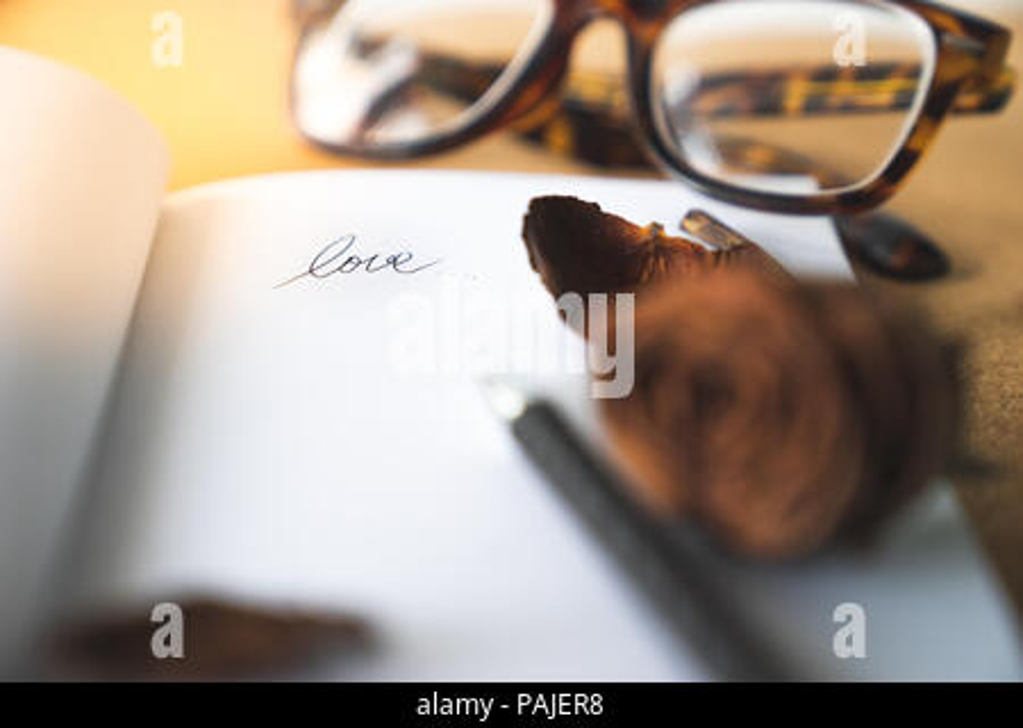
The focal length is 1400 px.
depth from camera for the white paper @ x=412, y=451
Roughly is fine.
Estimated at 20 cm.
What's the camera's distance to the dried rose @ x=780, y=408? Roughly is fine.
Around 16 cm.
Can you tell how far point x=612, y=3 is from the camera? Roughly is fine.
It's about 26 cm away.
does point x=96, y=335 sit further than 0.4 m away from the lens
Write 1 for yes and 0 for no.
0
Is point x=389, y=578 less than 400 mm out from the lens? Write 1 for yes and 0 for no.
1
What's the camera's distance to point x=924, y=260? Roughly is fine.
It's roughly 24 cm from the lens.
